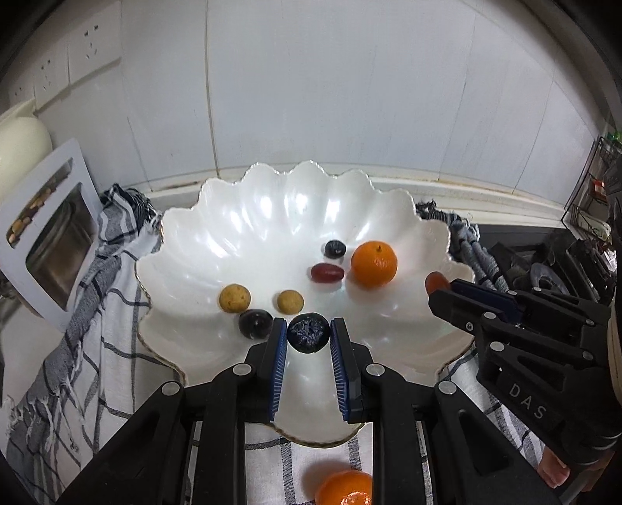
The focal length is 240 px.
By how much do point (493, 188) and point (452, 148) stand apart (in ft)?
0.563

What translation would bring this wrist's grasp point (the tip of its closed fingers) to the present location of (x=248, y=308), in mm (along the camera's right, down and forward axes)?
(-53, 5, 75)

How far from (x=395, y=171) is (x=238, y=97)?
0.790ft

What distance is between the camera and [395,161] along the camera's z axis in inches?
12.22

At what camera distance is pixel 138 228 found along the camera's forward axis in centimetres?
25.2

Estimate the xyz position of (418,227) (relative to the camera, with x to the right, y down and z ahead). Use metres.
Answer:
(0.120, -0.039, 0.238)

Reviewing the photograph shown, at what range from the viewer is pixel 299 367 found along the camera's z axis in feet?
0.579

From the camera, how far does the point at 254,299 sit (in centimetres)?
21.4

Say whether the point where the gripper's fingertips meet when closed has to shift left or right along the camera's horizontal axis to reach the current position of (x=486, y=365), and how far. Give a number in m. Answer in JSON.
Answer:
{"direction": "right", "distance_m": 0.068}

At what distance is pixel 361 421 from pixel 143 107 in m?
0.340

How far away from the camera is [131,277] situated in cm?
22.0

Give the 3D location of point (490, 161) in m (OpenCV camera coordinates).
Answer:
(0.334, -0.188, 0.314)

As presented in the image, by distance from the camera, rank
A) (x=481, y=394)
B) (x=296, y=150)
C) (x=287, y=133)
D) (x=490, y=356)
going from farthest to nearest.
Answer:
1. (x=296, y=150)
2. (x=287, y=133)
3. (x=481, y=394)
4. (x=490, y=356)

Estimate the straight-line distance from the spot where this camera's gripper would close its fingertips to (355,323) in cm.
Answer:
9.2

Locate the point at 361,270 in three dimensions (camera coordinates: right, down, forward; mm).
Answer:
(51, 7, 223)

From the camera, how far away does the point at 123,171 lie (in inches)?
9.41

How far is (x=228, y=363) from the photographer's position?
0.523 feet

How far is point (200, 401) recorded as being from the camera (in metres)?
0.063

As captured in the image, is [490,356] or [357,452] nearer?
[490,356]

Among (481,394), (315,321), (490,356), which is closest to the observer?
(490,356)

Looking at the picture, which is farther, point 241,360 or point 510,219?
point 510,219

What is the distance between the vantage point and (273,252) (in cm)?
25.6

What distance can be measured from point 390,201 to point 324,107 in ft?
0.453

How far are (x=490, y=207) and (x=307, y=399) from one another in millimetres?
492

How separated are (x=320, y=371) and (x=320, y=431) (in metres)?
0.072

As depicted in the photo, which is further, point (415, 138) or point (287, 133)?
point (415, 138)

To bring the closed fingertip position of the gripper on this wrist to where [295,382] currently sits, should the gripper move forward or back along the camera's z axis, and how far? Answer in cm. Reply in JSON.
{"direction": "forward", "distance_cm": 3.5}
